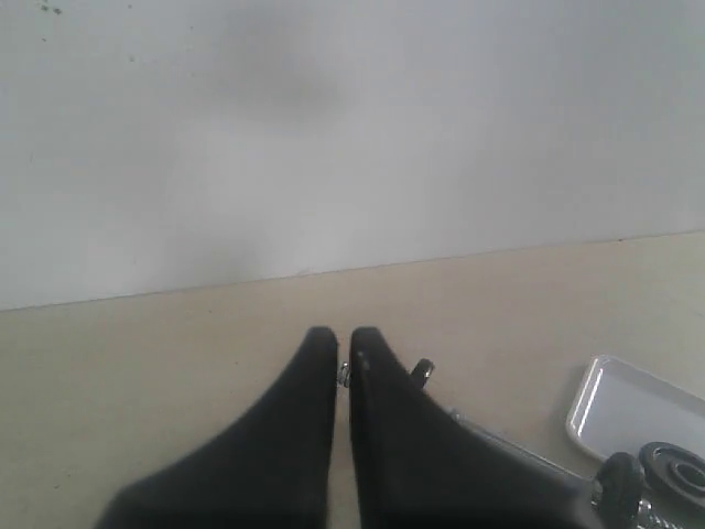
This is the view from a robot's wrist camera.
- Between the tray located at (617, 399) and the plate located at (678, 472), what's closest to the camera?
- the plate
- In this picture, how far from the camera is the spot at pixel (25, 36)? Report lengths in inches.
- 18 in
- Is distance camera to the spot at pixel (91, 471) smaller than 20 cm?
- no
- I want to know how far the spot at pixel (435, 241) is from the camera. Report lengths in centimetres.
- 85 cm
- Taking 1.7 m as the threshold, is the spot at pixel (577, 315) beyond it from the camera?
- no
